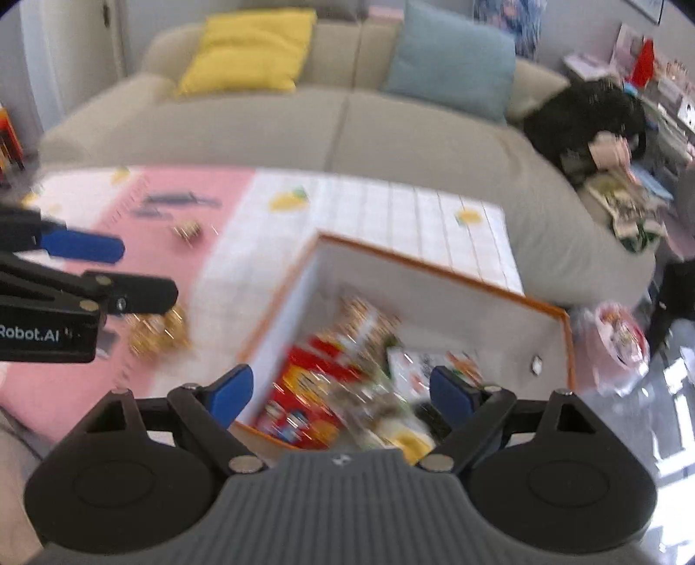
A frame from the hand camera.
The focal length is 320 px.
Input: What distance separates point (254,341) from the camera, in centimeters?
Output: 25.7
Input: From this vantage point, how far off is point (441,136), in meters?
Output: 0.769
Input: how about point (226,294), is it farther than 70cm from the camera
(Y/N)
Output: N.
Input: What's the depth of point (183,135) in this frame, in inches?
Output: 28.1
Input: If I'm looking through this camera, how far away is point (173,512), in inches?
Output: 1.6
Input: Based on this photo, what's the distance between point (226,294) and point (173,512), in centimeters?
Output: 40.4
